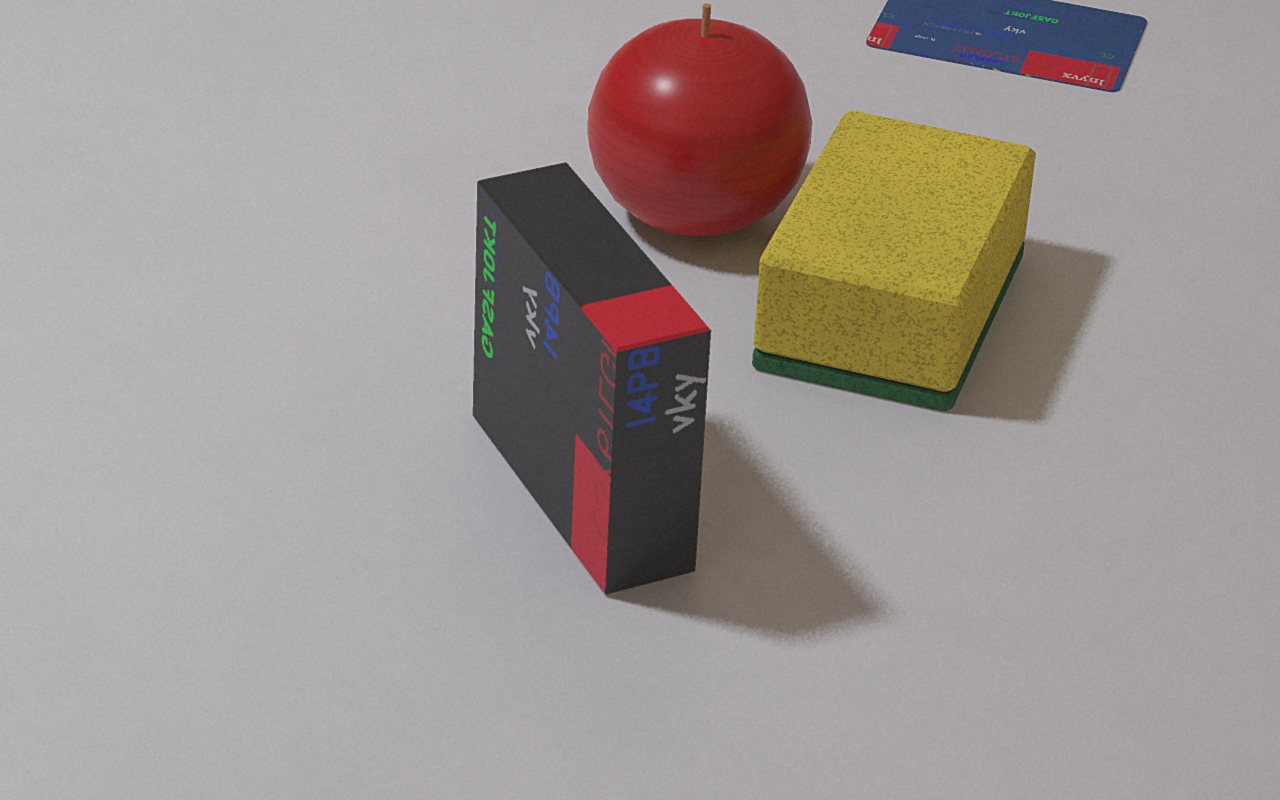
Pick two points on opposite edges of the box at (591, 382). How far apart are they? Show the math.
True size ≈ 9.9 cm
Edges: (587, 570), (595, 196)
Size in the image = sqrt((595 - 587)^2 + (570 - 196)^2) = 374 px
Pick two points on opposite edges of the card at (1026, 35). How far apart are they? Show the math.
True size ≈ 8.6 cm
Edges: (882, 10), (1133, 55)
Size in the image = sqrt((1133 - 882)^2 + (55 - 10)^2) = 255 px
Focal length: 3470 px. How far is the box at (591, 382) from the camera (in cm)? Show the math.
Depth = focal length * true size / size in the image = 3470 * 9.9 / 374 = 91.9 cm
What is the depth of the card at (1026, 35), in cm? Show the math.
Depth = focal length * true size / size in the image = 3470 * 8.6 / 255 = 117.0 cm
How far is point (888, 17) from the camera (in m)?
1.171
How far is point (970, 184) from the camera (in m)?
1.010
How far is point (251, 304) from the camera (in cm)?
101.2
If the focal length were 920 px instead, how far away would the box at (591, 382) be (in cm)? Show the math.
Depth = focal length * true size / size in the image = 920 * 9.9 / 374 = 24.4 cm
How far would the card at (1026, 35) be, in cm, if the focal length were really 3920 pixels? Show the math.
Depth = focal length * true size / size in the image = 3920 * 8.6 / 255 = 132.2 cm
